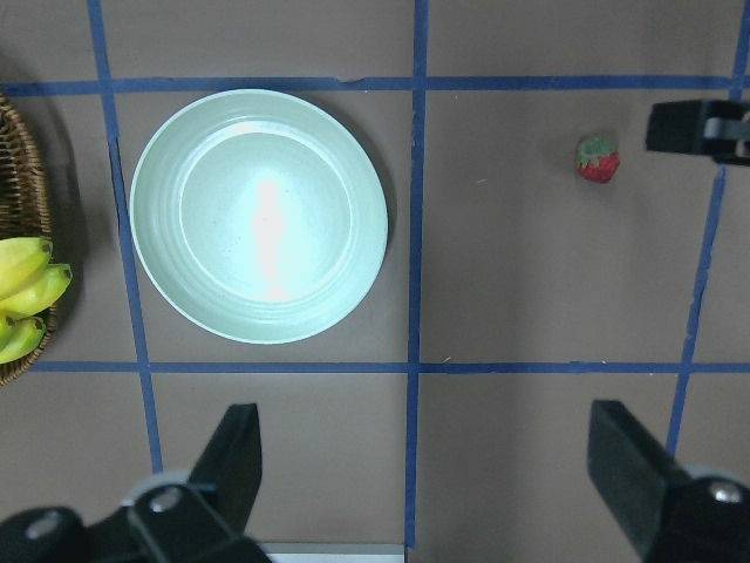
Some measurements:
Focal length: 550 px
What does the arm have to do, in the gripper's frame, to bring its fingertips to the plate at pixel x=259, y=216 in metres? 0.118 left, then 0.030 up, then 0.289 forward
